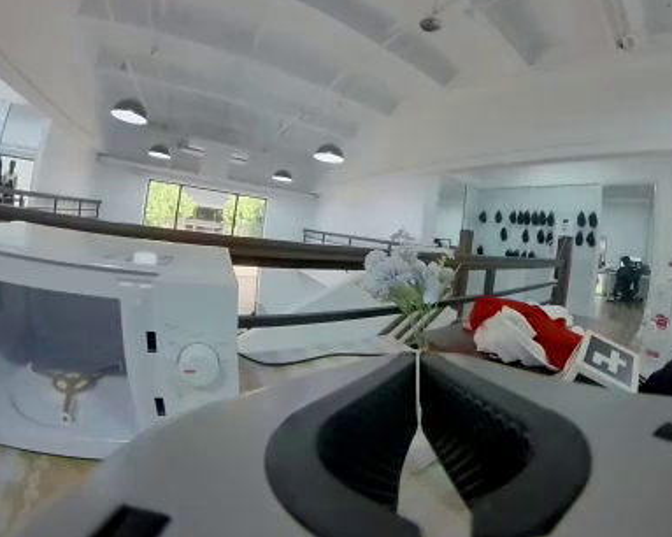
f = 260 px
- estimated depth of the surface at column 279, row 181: 5.84 m
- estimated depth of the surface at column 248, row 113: 4.65 m
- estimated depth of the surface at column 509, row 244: 4.12 m
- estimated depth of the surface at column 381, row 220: 4.89 m
